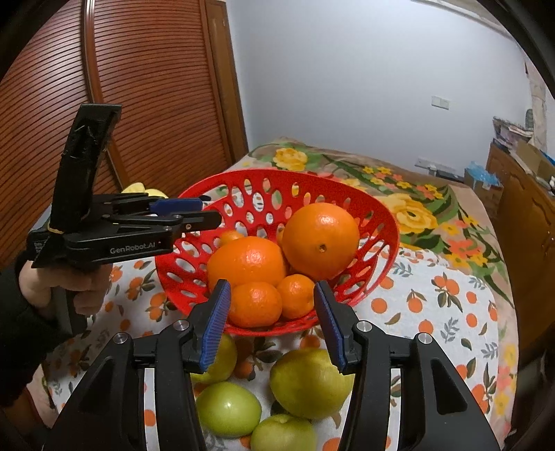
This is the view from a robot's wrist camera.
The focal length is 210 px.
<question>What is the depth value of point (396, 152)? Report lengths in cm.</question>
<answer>163.9 cm.</answer>
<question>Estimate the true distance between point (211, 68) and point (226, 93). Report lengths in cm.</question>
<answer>It's about 97.1 cm.</answer>
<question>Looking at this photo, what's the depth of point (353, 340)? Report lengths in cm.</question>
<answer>Around 7.3 cm.</answer>
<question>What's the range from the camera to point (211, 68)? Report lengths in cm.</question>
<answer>Approximately 91.9 cm.</answer>
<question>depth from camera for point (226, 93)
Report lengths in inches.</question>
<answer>I'd estimate 70.0 in.</answer>
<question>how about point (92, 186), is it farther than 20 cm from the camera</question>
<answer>no</answer>
